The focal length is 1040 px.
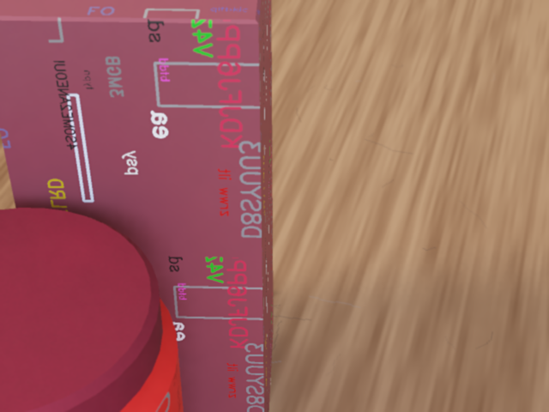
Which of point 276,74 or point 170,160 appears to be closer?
point 170,160

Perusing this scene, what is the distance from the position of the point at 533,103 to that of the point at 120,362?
38.2 centimetres

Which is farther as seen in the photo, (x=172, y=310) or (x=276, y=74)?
(x=276, y=74)

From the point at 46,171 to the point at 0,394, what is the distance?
0.076 meters

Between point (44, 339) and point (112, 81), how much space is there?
6.9cm

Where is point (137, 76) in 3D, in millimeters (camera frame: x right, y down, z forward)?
(-35, -33, 267)

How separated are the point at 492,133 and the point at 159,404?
333mm

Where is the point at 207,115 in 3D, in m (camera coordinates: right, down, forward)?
(-0.018, -0.024, 0.274)

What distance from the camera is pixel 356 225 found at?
48.7 centimetres

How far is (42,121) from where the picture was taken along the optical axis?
0.277 m

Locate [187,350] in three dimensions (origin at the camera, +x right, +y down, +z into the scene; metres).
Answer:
(-0.028, 0.046, 0.331)

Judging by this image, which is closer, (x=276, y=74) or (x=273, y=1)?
(x=276, y=74)

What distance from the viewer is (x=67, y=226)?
277mm

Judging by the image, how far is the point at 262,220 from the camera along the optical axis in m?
0.300

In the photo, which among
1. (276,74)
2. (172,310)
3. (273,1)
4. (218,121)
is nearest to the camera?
(218,121)

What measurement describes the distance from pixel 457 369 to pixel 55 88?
0.218 meters

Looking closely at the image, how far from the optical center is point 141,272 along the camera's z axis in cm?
26.3

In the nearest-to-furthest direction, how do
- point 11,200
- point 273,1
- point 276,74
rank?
1. point 11,200
2. point 276,74
3. point 273,1

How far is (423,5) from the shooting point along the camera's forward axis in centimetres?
65.3

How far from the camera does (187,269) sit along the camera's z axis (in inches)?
12.16

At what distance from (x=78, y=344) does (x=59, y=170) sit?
0.062 metres

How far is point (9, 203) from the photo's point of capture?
0.500 metres

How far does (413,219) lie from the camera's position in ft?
1.607
